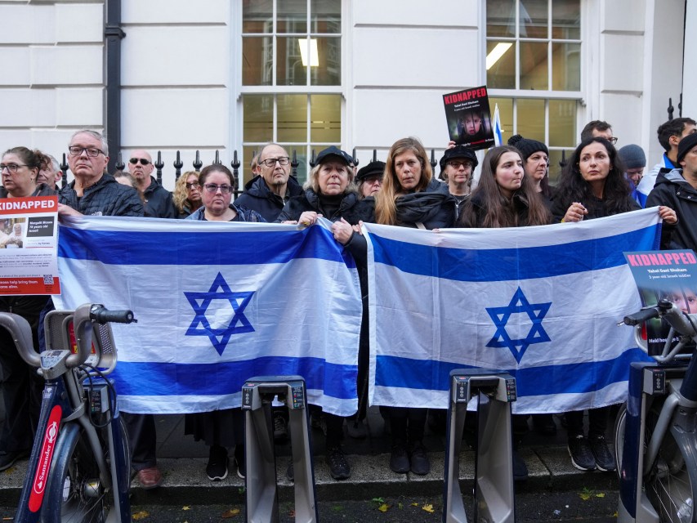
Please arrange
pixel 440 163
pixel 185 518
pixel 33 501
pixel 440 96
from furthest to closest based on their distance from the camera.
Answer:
pixel 440 96 > pixel 440 163 > pixel 185 518 > pixel 33 501

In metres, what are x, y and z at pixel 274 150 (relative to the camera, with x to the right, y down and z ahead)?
(-0.60, -0.91, 5.11)

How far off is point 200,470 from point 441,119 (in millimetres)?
5402

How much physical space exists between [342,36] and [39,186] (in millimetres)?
5037

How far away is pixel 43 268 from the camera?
373 cm

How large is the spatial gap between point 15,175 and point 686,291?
13.6ft

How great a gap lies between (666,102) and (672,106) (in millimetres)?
353

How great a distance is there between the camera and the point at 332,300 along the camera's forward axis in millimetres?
3938

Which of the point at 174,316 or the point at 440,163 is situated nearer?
the point at 174,316

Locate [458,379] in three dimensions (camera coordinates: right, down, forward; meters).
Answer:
(0.54, 0.58, 3.08)

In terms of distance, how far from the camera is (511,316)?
3.99 metres

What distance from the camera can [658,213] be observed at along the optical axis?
4.14 metres

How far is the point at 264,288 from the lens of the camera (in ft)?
13.0

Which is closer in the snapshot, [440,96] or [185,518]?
[185,518]

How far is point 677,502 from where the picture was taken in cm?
317

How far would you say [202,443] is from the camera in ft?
15.3

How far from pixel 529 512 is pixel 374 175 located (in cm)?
283

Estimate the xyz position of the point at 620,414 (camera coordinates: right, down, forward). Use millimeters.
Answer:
(1530, 862, 3529)

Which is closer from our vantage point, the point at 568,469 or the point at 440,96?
the point at 568,469

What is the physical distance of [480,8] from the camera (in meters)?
8.07

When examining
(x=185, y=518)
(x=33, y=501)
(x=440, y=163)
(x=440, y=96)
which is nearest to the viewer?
(x=33, y=501)

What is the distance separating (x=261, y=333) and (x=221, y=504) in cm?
111

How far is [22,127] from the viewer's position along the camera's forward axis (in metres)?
8.04
